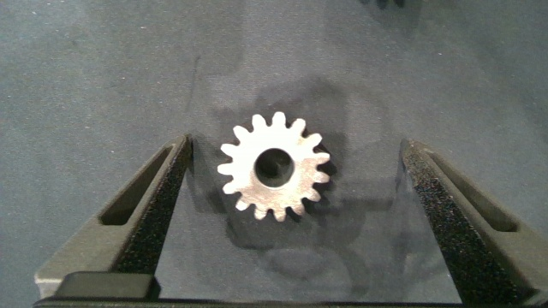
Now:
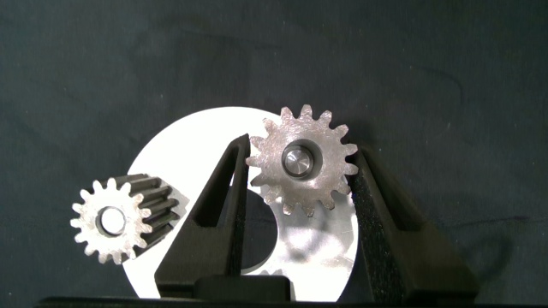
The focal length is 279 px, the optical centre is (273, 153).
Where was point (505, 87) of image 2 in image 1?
out of view
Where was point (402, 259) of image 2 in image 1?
on the gripper
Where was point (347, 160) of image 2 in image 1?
on the gripper
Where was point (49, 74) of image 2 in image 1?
out of view
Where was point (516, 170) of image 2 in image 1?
out of view
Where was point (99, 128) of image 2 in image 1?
out of view
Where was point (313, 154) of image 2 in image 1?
moved
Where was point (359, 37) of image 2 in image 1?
out of view
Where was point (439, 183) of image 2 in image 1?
out of view
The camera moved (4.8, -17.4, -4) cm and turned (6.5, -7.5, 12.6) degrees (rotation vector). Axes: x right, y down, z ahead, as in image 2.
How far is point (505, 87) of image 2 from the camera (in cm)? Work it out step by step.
Match in image 1: out of view, so can't triangulate
Estimated depth ≈ 15.0 cm
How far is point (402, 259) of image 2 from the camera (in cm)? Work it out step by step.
Match in image 1: it moves with the camera, so can't triangulate
Estimated depth ≈ 7.0 cm
